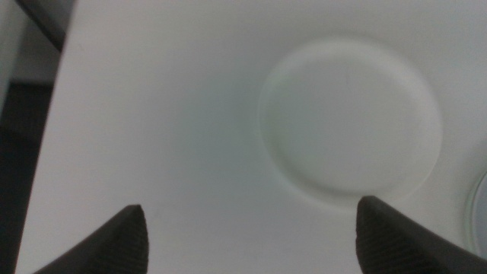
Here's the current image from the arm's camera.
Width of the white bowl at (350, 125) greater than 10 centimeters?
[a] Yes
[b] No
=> a
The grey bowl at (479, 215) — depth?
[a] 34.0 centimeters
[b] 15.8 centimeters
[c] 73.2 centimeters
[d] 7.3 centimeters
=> a
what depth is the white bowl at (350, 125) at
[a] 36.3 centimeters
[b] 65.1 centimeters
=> a
